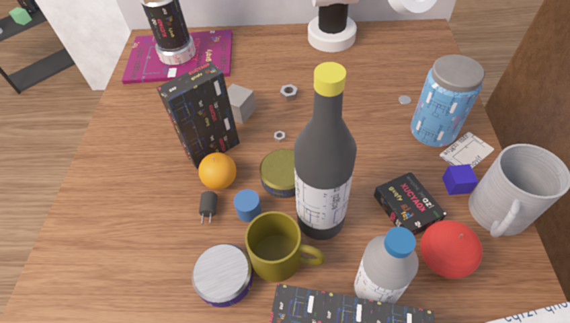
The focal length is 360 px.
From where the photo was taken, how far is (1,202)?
1.394 meters

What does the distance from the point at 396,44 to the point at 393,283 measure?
0.618m

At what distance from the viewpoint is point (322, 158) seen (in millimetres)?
403

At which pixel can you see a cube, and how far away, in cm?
(241, 102), 68.2 cm

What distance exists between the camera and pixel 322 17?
79.8cm

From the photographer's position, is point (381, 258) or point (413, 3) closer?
point (413, 3)

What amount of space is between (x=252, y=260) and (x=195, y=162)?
0.749 ft

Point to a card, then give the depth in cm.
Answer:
(466, 151), 64.9 cm

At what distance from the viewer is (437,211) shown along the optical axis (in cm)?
55.0

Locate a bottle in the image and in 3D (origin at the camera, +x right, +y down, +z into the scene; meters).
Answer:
(324, 158), at (0.045, -0.003, 0.403)

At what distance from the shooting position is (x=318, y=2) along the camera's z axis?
2.447 ft

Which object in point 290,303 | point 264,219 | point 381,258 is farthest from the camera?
point 264,219

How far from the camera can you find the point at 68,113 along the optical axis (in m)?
1.667

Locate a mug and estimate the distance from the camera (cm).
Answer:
(276, 245), 55.7 cm

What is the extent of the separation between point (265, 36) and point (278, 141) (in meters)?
0.339

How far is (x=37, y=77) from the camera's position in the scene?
181.1cm

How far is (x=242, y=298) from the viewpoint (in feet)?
1.668

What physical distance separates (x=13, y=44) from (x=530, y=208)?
98.92 inches

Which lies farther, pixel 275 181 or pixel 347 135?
pixel 275 181

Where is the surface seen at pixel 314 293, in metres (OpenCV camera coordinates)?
(0.036, 0.162, 0.442)

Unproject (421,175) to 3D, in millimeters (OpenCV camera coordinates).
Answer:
(236, 25, 623)
